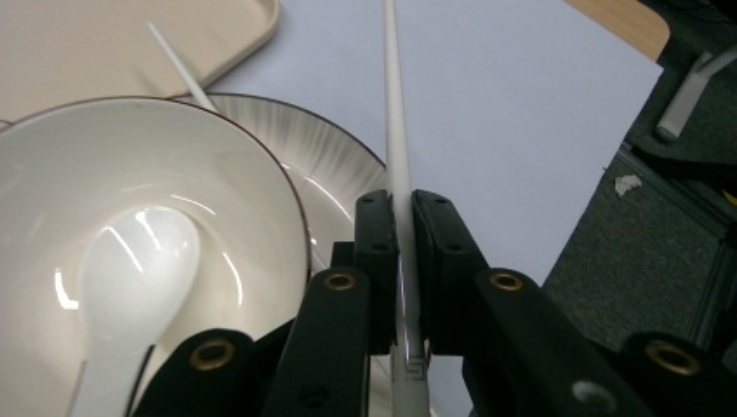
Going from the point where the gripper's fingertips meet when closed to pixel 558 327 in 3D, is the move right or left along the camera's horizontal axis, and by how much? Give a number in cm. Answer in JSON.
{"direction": "right", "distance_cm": 2.1}

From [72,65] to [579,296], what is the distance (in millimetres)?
989

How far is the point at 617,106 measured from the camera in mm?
263

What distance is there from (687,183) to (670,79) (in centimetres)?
40.1

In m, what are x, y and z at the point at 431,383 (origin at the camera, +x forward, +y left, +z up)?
(0.175, -0.030, -0.081)

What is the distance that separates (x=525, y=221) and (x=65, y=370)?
0.727 feet

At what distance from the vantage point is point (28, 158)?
12.2 cm

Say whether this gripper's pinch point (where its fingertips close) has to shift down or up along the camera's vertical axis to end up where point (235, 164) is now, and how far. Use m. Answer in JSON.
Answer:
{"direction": "up", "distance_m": 0.022}

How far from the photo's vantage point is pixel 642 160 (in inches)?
41.97

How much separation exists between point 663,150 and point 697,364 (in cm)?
135.1

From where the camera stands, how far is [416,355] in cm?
8.3

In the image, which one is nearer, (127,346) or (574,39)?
(127,346)

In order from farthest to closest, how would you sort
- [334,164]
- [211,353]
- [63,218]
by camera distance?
[334,164] > [63,218] > [211,353]

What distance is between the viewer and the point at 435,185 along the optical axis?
215mm

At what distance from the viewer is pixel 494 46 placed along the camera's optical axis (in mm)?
266

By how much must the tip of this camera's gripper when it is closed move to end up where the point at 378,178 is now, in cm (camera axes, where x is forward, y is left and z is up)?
(6.5, 0.4, 2.1)

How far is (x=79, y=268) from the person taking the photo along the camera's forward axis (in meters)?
0.143

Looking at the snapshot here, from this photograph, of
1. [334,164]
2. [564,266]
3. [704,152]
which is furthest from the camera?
[704,152]

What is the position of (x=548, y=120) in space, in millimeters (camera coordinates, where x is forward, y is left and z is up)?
(248, -119, 58)

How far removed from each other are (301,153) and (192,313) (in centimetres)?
8.8

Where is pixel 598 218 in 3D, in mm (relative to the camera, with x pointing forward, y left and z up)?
(971, -597, -25)

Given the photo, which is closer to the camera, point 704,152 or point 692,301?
point 692,301

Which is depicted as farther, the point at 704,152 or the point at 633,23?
the point at 704,152

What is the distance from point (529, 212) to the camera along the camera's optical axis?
218mm

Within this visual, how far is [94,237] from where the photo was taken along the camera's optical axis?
147 millimetres

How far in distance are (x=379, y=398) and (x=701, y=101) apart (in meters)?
1.573

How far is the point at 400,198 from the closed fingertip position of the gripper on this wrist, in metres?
0.010
